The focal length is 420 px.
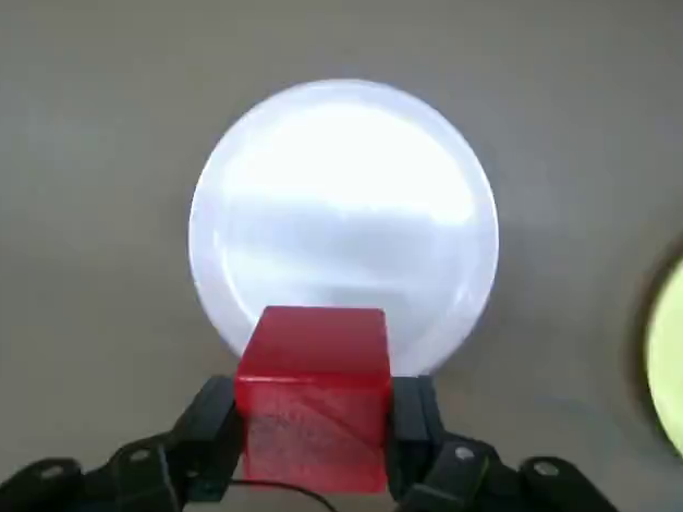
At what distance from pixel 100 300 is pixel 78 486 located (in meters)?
0.231

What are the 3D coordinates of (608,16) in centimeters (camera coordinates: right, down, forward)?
(14.8, -13.3, 23.2)

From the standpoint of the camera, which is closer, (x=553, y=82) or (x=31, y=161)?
(x=553, y=82)

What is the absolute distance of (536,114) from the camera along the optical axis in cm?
24.3

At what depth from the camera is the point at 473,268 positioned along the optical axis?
0.244m

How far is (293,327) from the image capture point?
0.476 feet

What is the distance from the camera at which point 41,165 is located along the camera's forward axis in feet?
0.947

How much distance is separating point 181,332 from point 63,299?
90 mm

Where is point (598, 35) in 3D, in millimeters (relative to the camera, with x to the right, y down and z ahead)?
(144, -124, 234)

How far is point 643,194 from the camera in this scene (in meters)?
0.239

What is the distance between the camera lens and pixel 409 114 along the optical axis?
240 mm

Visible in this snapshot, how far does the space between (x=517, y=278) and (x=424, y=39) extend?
0.152 m

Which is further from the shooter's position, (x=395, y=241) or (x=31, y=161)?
(x=31, y=161)

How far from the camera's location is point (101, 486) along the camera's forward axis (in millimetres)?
90

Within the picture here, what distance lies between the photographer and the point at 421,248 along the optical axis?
251 mm

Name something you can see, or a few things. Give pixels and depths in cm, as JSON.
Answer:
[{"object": "white plate", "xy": [342, 202], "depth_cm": 25.6}, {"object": "red cube", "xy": [312, 397], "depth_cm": 11.9}]

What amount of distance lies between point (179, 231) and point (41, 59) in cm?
14.7

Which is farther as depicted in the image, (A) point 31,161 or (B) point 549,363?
(A) point 31,161
